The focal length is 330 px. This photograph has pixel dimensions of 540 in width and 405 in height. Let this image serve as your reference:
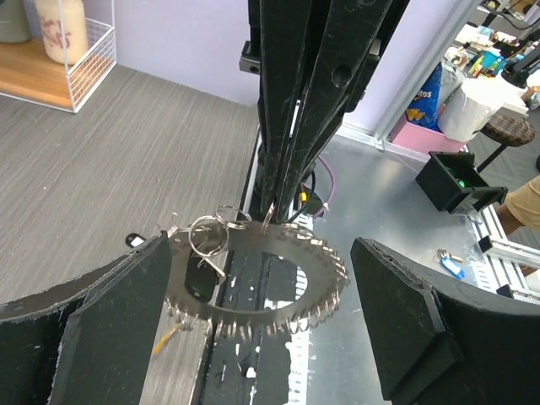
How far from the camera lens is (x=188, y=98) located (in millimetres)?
726

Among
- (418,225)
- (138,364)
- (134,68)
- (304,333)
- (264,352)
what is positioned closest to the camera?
(138,364)

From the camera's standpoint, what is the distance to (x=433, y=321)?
3.16 inches

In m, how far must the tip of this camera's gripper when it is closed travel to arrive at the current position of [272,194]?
0.034

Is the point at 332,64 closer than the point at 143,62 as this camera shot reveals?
Yes

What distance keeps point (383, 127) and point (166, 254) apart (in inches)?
30.48

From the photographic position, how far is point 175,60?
0.730 m

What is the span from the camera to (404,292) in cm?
9.6

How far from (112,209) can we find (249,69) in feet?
1.258

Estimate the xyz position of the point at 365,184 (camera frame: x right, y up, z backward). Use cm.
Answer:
(20.5, 4.3, -71.3)

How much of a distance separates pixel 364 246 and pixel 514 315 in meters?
0.078

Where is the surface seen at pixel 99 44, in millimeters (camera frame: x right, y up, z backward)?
(-340, 317, -649)

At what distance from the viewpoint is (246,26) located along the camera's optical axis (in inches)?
26.11

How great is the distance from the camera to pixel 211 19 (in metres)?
0.663

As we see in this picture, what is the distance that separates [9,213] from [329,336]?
1.566ft

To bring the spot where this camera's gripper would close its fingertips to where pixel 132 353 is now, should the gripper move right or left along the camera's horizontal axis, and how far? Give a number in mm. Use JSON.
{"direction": "left", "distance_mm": 40}

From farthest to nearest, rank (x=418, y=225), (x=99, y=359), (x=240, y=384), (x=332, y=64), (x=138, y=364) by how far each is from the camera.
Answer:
1. (x=418, y=225)
2. (x=240, y=384)
3. (x=332, y=64)
4. (x=138, y=364)
5. (x=99, y=359)

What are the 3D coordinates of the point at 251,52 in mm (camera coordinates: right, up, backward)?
(-11, 91, -198)

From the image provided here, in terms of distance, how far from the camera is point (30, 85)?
595mm

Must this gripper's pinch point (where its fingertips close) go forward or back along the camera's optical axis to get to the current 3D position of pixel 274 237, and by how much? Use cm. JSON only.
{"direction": "forward", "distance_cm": 4.2}

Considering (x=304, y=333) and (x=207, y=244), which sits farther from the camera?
(x=304, y=333)

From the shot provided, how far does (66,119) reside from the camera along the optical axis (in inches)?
23.05

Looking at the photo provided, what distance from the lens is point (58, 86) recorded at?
0.614m

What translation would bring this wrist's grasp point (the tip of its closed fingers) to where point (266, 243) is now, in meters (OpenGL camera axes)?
(0.001, -0.005, -0.046)

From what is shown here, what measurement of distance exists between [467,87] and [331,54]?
2.545ft

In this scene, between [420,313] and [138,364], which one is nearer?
[420,313]

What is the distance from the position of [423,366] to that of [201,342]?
14.98 inches
